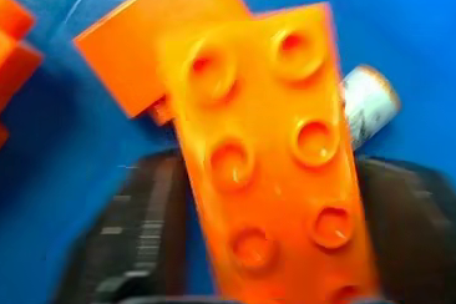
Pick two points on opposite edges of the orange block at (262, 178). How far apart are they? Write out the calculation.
Physical span ≈ 2.9 cm
Opposite edges: (194, 191), (353, 162)
Span in the image = √((353 - 194)² + (191 - 162)²) = 162 px
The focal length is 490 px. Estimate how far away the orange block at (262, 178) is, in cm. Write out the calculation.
Distance from the camera = focal length × physical span / span in the image = 490 × 2.9 / 162 = 8.8 cm
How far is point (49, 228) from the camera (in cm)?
10.1
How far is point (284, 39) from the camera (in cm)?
8.7
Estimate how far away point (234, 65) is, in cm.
8.6
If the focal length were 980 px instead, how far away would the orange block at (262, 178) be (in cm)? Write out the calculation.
Distance from the camera = focal length × physical span / span in the image = 980 × 2.9 / 162 = 17.5 cm
